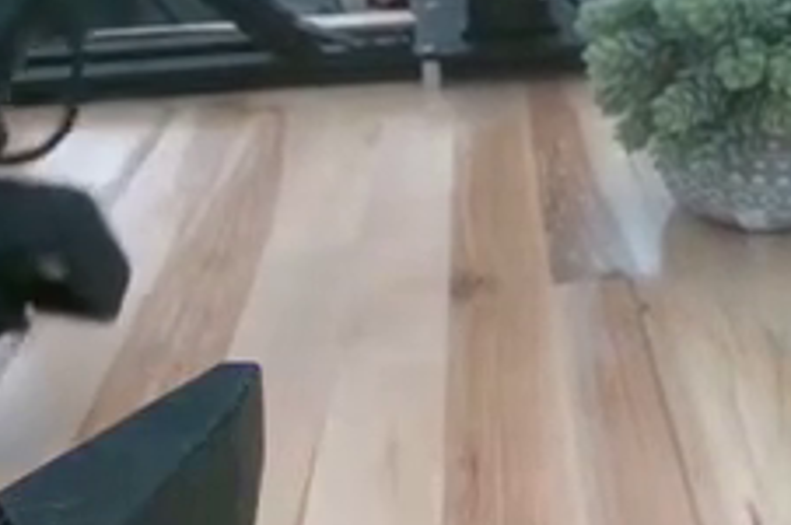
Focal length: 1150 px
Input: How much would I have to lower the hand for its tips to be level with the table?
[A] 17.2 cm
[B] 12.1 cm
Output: [A] 17.2 cm
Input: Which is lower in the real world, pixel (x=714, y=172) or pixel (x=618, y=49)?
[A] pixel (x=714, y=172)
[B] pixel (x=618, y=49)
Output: [A] pixel (x=714, y=172)
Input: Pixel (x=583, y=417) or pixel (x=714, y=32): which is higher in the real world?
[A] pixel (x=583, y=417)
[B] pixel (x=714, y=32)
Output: [B] pixel (x=714, y=32)
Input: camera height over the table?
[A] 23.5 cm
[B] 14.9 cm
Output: [A] 23.5 cm
